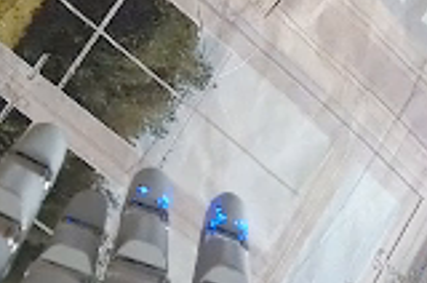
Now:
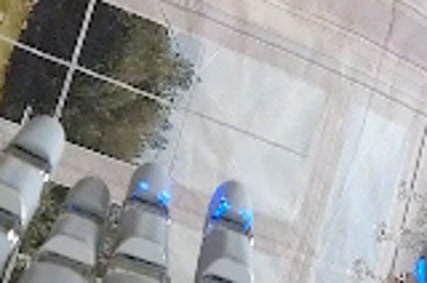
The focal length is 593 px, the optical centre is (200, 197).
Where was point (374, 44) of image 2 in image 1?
[389, 110]
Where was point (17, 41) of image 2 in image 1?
out of view
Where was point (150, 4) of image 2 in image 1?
out of view
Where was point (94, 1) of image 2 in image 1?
out of view
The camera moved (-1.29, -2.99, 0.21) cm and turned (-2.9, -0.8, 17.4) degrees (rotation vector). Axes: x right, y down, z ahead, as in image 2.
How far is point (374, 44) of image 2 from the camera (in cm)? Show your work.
Match in image 1: (389, 110)
Lens distortion: small, but non-square pixels can throw off triangulation
Depth ~ 72.3 cm
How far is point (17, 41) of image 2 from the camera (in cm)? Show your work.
Match in image 1: out of view, so can't triangulate
Depth ~ 61.5 cm
